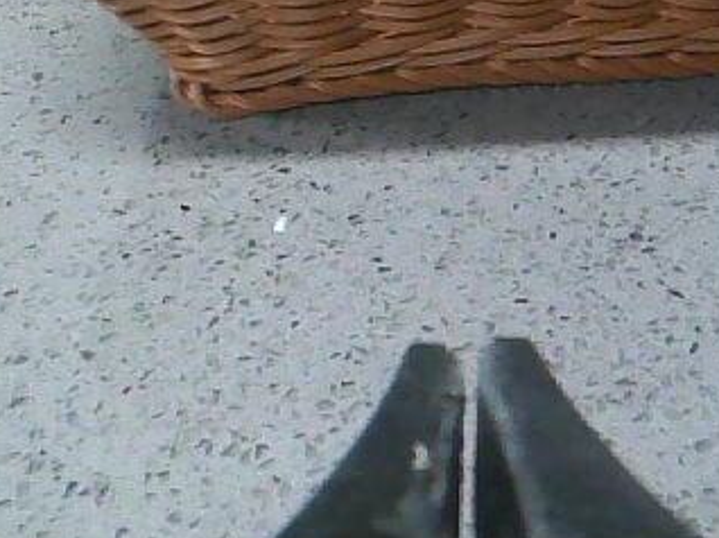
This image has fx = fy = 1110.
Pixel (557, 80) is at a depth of 9.6 inches.
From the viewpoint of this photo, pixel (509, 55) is 9.3 inches away.
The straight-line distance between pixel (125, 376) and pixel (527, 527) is 5.0 inches.
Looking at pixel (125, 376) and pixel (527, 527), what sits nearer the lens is pixel (527, 527).
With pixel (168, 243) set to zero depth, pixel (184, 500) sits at -1.9 inches.
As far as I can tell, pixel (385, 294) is 8.0 inches from the camera.
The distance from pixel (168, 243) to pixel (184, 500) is 2.5 inches.
